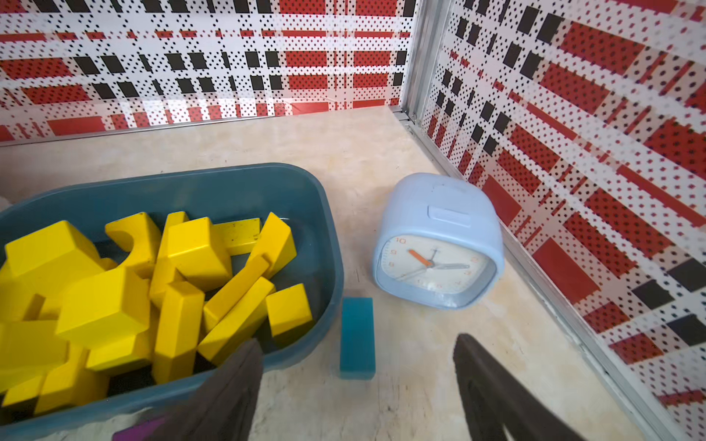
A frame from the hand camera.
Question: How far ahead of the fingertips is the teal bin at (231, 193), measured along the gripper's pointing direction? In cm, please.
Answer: About 15.9 centimeters.

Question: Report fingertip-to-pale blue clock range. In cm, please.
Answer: About 11.6 centimeters.

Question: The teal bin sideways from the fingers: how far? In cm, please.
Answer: Left 12.2 centimeters.

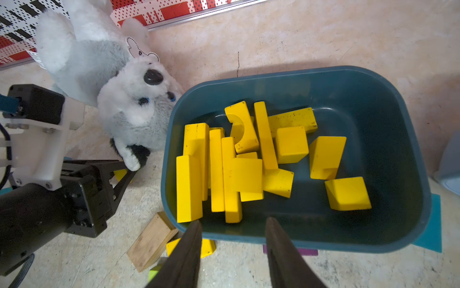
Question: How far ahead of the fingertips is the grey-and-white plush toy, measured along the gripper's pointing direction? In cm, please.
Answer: About 16.2 centimeters.

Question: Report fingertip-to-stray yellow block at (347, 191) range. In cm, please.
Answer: About 14.4 centimeters.

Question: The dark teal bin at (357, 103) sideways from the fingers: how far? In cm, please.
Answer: Right 15.2 centimeters.

